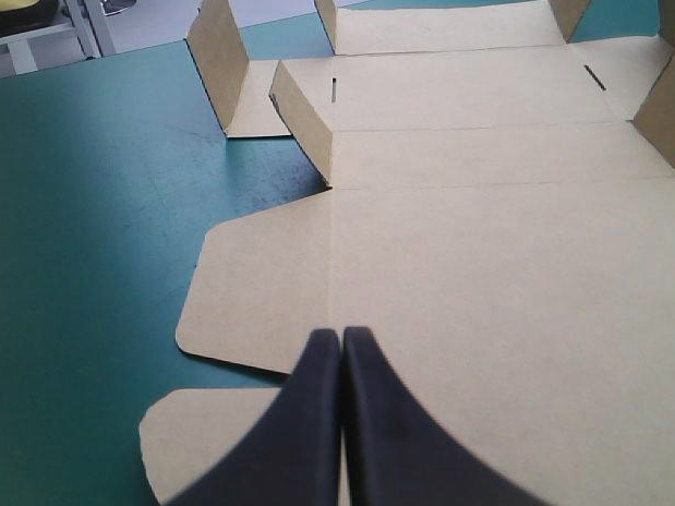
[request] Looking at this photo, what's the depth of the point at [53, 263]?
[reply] I'd estimate 0.394 m.
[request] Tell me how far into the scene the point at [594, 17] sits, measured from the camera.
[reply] Estimated at 0.672 m.
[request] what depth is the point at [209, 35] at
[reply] 0.498 m.
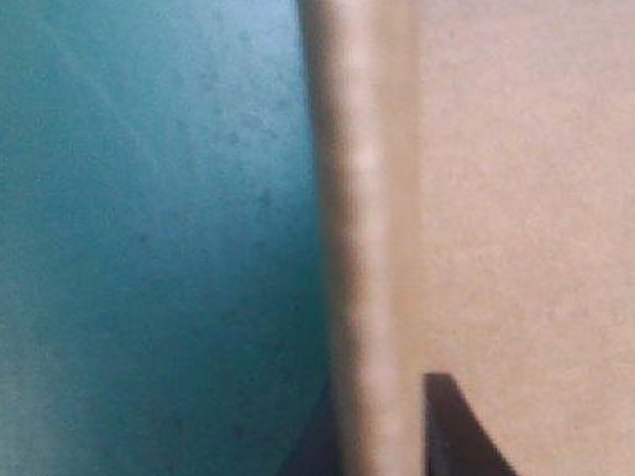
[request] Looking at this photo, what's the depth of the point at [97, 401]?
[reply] I'd estimate 0.263 m.
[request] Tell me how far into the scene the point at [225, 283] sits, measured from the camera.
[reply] Estimated at 0.262 m.
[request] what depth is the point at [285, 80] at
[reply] 0.261 m.
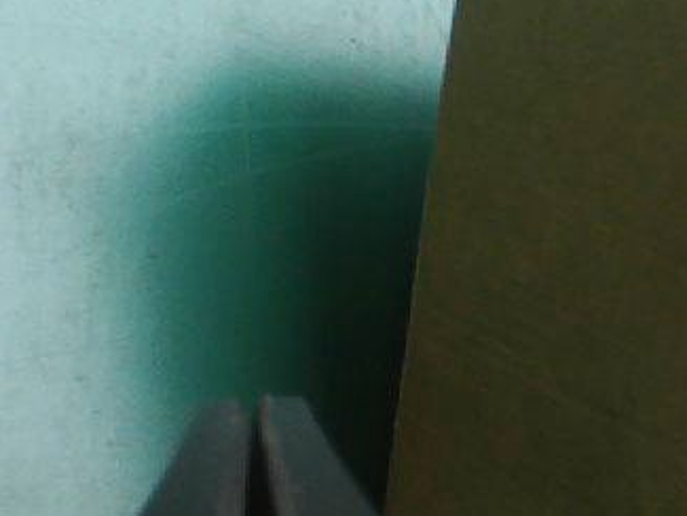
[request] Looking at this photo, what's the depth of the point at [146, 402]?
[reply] I'd estimate 0.277 m.
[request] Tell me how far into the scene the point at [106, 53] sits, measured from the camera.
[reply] Estimated at 0.279 m.
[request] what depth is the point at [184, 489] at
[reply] 0.095 m.
